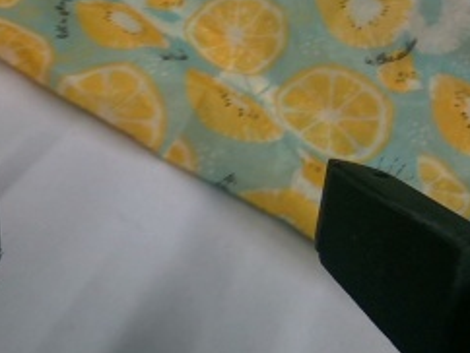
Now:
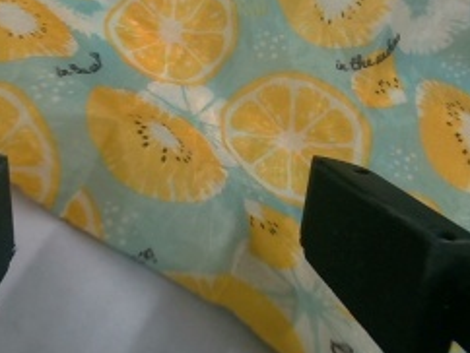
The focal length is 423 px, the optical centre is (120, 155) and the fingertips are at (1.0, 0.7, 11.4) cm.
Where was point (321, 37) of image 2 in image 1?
[353, 40]
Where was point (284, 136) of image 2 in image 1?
[324, 112]
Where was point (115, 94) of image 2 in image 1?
[201, 74]
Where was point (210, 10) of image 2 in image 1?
[265, 20]
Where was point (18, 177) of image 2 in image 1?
[135, 127]
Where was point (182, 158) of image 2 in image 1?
[253, 115]
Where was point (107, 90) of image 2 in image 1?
[195, 71]
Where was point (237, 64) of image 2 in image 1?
[287, 59]
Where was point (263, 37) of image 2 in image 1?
[307, 39]
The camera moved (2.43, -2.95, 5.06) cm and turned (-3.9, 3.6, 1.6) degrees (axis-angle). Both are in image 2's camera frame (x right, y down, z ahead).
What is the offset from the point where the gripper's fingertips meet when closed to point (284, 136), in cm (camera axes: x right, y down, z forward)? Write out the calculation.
Match in image 1: (324, 112)
Lens distortion: small
With the camera's turn undone = (324, 112) rotated by (3.9, -3.6, -1.6) degrees = (292, 79)
Disparity in y = 79 - 136 = -57 px
Pixels from centre = 79 - 155 = -76 px
Depth = (focal length × move down - pixels from centre × move ahead) / disparity = (423 × (-2.95) - (-76) × 5.06) / (-57) = (-1247.85 - (-384.56)) / (-57) = -863.29 / (-57) = 15.1 cm
Right of the camera = (x - centre x) × depth / focal length = (284 - 120) × 15.1 / 423 = 5.9 cm
Down from the camera = (y - centre y) × depth / focal length = (136 - 155) × 15.1 / 423 = -0.7 cm
From the fingertips = (right, down, depth) - fingertips = (5.9, -0.7, 15.1) - (1.0, 0.7, 11.4) = (4.9, -1.4, 3.7) cm
Is that point where the fingertips would close? no
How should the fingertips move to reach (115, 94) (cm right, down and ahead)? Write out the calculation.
Match in image 1: (201, 74)
Lens distortion: small
With the camera's turn undone = (201, 74) rotated by (3.9, -3.6, -1.6) degrees = (172, 43)
Disparity in x = 172 - 115 = 57 px
Pixels from centre = 172 - 120 = 52 px
Depth = (focal length × move right - pixels from centre × move ahead) / disparity = (423 × 2.43 - 52 × 5.06) / 57 = (1027.89 - 263.12) / 57 = 764.77 / 57 = 13.4 cm
Right of the camera = (x - centre x) × depth / focal length = (115 - 120) × 13.4 / 423 = -0.2 cm
Down from the camera = (y - centre y) × depth / focal length = (94 - 155) × 13.4 / 423 = -1.9 cm
From the fingertips = (right, down, depth) - fingertips = (-0.2, -1.9, 13.4) - (1.0, 0.7, 11.4) = (-1.2, -2.6, 2.0) cm
Is that point where the fingertips would close? no
